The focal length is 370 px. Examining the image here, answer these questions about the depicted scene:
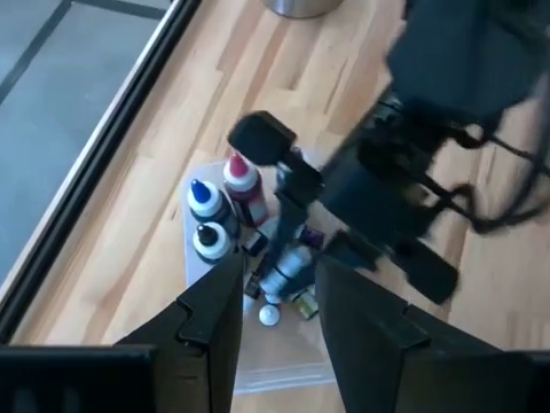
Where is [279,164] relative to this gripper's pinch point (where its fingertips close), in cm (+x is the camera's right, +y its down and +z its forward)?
(-0.1, -4.9, 15.1)

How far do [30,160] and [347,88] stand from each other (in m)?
1.480

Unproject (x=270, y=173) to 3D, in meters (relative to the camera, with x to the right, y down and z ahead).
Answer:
(-0.005, -0.037, 0.429)

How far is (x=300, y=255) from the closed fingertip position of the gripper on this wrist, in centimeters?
17.6

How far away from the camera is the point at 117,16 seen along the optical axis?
1738mm

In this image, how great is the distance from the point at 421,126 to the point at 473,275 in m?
0.205

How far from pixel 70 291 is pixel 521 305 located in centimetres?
45.7

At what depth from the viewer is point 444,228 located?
395mm

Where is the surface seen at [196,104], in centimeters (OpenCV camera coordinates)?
(-10.2, -13.1, 47.5)

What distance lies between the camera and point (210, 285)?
3.26 inches

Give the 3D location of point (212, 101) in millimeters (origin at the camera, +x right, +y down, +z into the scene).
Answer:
(-81, -135, 475)

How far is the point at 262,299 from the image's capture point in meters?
0.374

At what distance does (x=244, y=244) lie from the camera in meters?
0.386

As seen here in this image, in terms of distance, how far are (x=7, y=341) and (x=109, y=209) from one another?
0.564 feet

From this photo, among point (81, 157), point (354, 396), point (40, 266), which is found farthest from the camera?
point (81, 157)

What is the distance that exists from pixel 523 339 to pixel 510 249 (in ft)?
0.280

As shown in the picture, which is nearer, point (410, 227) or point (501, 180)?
point (410, 227)

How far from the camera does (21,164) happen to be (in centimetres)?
145.6

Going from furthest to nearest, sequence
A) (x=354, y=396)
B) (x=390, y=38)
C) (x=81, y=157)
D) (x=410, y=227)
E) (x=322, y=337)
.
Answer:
(x=390, y=38) > (x=81, y=157) > (x=322, y=337) > (x=410, y=227) > (x=354, y=396)

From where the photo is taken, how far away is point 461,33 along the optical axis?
17.9 cm

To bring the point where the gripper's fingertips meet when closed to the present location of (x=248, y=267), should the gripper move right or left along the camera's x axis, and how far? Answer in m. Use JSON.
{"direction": "left", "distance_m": 0.031}

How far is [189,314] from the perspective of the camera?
2.68 inches

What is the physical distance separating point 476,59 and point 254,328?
0.289 m

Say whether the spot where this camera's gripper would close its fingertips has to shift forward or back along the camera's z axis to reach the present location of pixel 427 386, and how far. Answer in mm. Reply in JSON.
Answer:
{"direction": "back", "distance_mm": 55}

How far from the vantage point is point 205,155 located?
17.51 inches

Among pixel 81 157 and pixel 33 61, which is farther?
pixel 33 61
